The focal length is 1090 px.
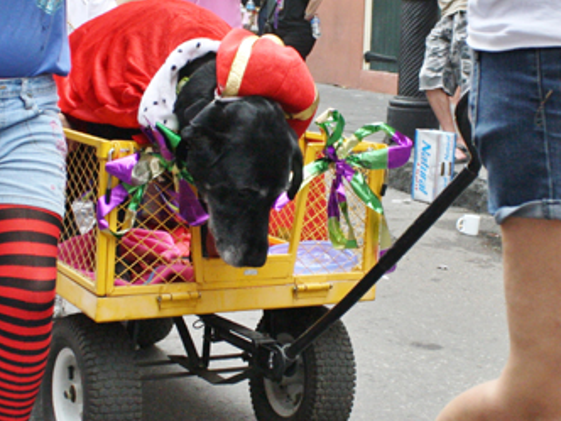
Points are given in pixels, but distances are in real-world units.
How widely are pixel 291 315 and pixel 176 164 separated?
26.3 inches

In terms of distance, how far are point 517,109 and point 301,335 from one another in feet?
3.86

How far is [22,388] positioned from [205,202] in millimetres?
574

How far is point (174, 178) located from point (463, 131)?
2.73ft

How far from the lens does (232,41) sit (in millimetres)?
2461

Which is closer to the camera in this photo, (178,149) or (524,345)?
(524,345)

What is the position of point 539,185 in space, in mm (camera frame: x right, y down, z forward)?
(384, -38, 1613)

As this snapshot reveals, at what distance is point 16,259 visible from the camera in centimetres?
232

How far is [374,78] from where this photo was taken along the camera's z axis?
38.8 ft

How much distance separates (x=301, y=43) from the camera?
7.97m

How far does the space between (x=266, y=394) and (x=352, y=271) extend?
46 cm

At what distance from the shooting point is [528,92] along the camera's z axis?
5.34ft

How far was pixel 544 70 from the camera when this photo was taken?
1.60m

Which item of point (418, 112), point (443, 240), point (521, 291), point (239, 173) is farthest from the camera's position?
point (418, 112)

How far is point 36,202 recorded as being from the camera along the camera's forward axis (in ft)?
7.79

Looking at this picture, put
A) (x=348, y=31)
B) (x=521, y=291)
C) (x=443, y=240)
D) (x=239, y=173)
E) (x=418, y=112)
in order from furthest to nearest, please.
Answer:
(x=348, y=31) → (x=418, y=112) → (x=443, y=240) → (x=239, y=173) → (x=521, y=291)

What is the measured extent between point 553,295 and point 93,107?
4.91ft

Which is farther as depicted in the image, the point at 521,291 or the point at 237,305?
the point at 237,305

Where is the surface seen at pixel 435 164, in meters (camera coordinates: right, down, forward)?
(0.91, -0.27, 6.39)

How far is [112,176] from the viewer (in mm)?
2590

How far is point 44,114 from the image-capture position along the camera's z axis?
97.1 inches

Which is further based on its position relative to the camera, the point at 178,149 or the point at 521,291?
the point at 178,149

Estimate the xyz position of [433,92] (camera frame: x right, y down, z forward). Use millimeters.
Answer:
(1004, -777, 7136)
